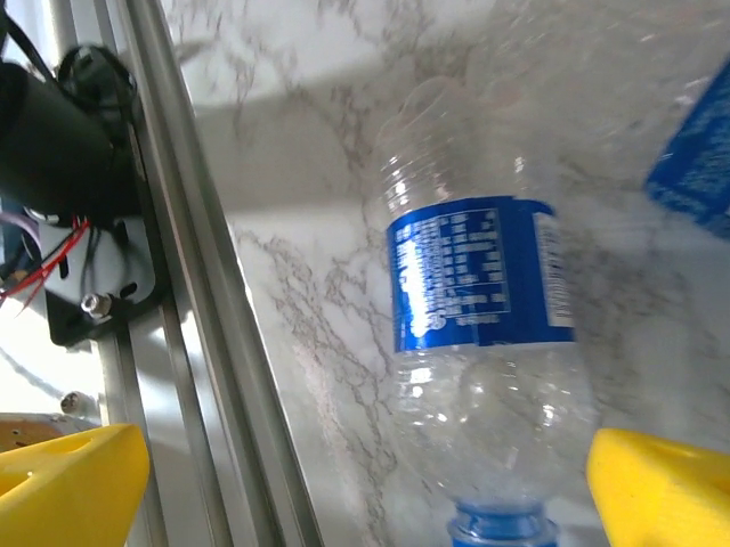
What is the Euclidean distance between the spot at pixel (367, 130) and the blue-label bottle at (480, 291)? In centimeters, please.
12.8
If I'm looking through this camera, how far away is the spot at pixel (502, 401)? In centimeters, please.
11.8
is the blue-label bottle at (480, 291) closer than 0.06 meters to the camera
No.
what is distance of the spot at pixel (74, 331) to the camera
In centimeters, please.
22.9
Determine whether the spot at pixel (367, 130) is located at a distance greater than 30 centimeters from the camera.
No.
